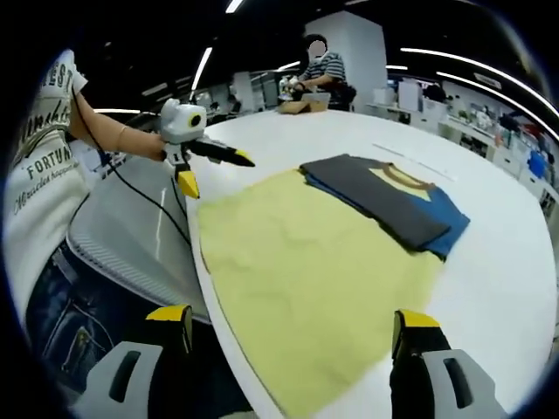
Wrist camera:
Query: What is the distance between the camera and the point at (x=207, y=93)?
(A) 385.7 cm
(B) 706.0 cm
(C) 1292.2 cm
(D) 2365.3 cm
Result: (A) 385.7 cm
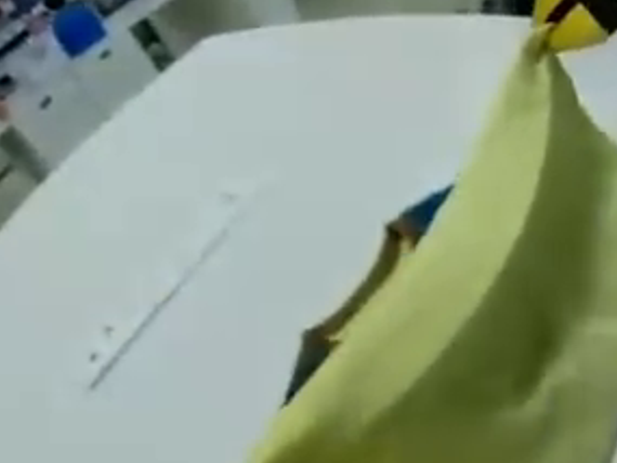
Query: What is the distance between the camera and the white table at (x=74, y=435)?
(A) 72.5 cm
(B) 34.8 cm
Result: (B) 34.8 cm
